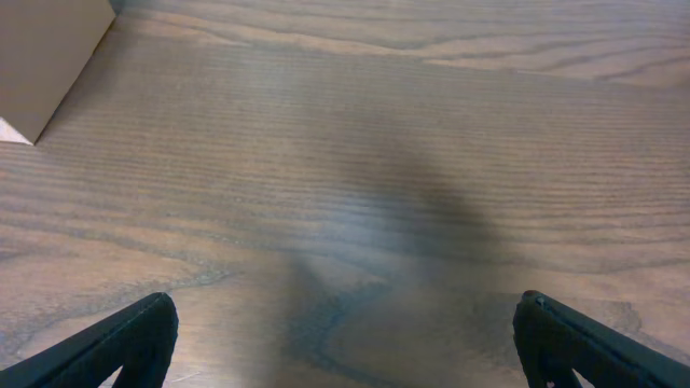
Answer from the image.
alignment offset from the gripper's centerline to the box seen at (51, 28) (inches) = 7.5 to the left, 2.9 up
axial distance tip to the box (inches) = 6.9
